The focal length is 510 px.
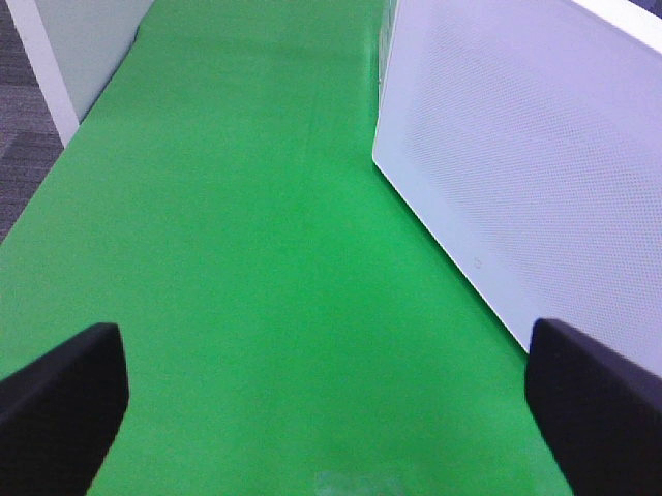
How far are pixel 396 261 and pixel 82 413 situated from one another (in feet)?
1.244

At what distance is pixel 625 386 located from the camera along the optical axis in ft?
0.288

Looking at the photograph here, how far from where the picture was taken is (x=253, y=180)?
531 mm

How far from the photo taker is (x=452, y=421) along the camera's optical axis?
1.209ft

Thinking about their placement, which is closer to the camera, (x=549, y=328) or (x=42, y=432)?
(x=42, y=432)

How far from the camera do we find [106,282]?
44.0 cm

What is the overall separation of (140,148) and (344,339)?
12.51 inches

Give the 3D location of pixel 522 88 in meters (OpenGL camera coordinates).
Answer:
(0.120, 0.085, -0.318)

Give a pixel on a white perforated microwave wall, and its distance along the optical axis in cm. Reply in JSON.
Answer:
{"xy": [528, 156], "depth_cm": 33.2}

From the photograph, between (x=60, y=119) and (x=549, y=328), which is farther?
(x=60, y=119)

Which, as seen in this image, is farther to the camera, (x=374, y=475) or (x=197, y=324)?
(x=197, y=324)

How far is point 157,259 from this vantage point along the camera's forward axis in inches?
18.02

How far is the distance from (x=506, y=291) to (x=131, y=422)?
29.3 cm

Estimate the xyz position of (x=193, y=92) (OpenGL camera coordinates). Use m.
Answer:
(-0.167, 0.164, -0.632)

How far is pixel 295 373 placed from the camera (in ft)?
1.279

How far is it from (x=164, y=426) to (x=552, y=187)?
1.005ft

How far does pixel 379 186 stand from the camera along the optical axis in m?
0.529

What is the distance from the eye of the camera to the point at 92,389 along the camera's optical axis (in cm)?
10.4
